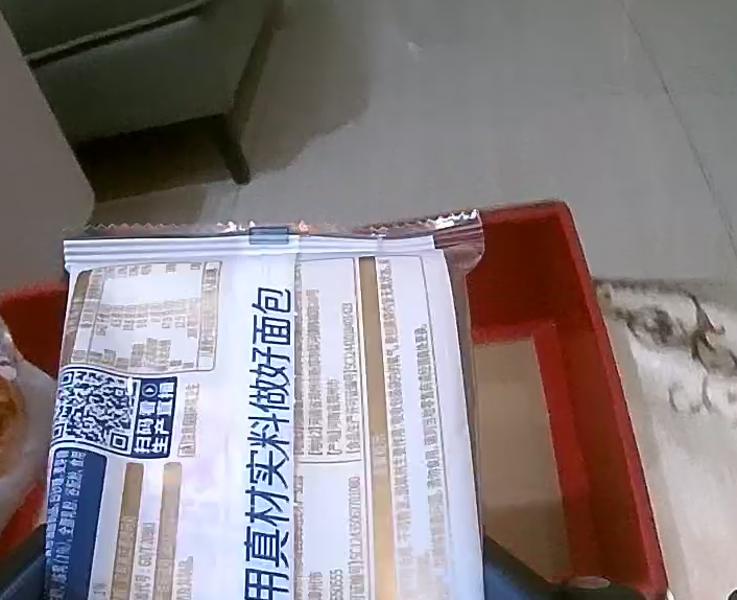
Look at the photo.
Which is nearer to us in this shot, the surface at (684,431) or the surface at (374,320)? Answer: The surface at (374,320).
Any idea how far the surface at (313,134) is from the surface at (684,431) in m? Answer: Approximately 0.836 m.
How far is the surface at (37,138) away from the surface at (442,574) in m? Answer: Approximately 0.741 m.
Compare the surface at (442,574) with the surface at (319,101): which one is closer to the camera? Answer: The surface at (442,574).
